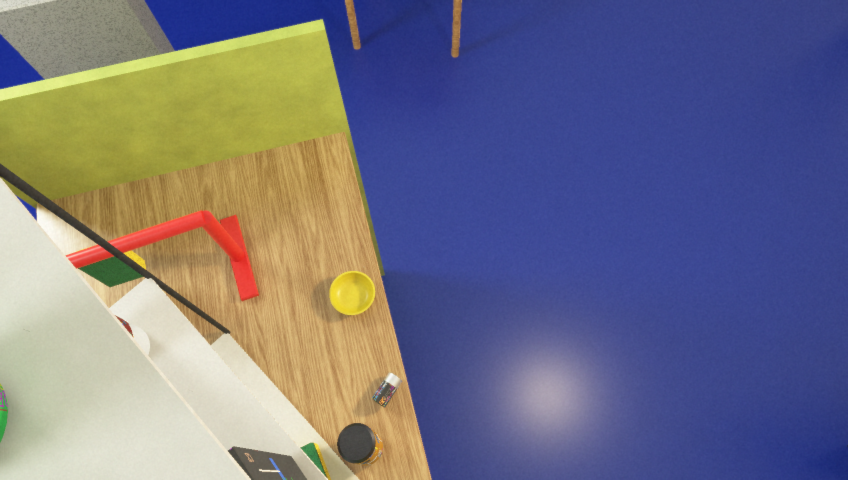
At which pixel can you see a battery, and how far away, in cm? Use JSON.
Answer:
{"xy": [387, 389], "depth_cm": 95.7}

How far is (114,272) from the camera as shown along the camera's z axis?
3.137 ft

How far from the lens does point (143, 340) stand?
27.24 inches

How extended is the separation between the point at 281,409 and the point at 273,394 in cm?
2.8

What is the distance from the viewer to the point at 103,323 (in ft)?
1.348

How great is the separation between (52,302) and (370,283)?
63.7 cm

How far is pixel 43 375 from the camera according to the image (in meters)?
0.399

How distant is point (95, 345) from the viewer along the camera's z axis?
0.405 m

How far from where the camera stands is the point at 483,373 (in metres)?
1.863

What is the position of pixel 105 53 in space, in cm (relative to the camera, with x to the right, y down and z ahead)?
(-88.4, -51.8, 167.6)

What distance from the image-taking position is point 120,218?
1.104 m

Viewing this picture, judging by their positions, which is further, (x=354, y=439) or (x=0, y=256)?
(x=354, y=439)

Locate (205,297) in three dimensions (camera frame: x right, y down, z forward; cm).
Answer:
(-37.8, 10.0, 104.5)

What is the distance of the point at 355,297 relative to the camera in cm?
103.7

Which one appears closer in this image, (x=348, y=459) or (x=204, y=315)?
(x=348, y=459)

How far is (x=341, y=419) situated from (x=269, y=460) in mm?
428

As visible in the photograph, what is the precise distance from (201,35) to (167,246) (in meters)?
1.574
